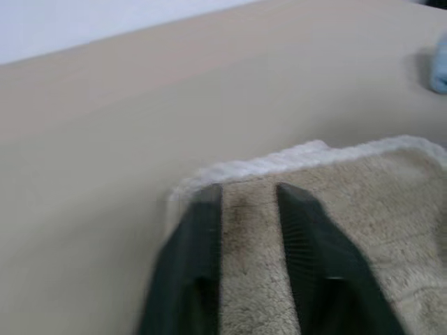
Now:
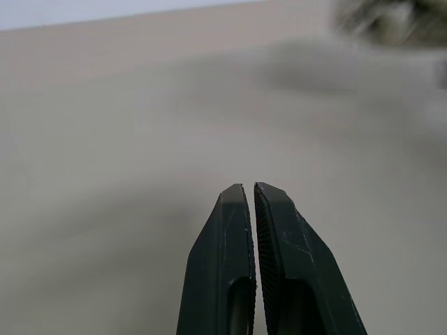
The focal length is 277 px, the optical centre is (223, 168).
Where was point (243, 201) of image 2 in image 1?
on the gripper
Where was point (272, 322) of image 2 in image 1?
on the gripper
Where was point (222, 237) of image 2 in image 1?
on the gripper
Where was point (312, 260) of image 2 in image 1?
on the gripper
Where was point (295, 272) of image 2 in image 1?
on the gripper
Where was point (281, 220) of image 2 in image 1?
on the gripper
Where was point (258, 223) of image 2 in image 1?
on the gripper
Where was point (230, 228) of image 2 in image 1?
on the gripper
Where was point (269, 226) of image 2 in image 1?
on the gripper
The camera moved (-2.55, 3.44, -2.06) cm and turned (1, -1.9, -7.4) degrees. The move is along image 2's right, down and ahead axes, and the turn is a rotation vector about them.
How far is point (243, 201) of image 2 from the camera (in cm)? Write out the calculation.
Same point in image 1: it moves with the camera, so can't triangulate
Depth ≈ 8.2 cm
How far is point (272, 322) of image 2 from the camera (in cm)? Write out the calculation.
Same point in image 1: it moves with the camera, so can't triangulate
Depth ≈ 6.8 cm
